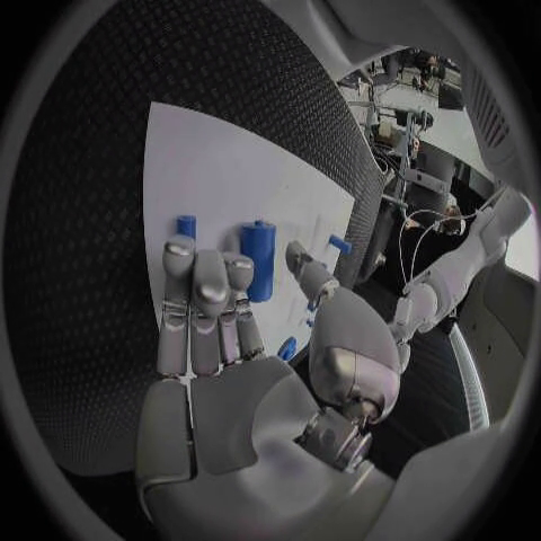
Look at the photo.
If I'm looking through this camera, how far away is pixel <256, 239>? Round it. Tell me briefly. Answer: The camera sees pixel <256, 239> at a depth of 13 centimeters.
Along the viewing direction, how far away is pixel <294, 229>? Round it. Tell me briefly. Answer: Along the camera's viewing axis, pixel <294, 229> is 20 centimeters out.
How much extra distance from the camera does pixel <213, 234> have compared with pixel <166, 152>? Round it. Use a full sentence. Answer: The distance from the camera to pixel <213, 234> minus the distance to pixel <166, 152> comes out to 5 centimeters.
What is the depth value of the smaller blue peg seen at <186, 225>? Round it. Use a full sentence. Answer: The smaller blue peg seen at <186, 225> has a depth from the camera of 9 centimeters.
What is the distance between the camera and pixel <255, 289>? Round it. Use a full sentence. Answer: Relative to the camera, pixel <255, 289> sits at a depth of 14 centimeters.
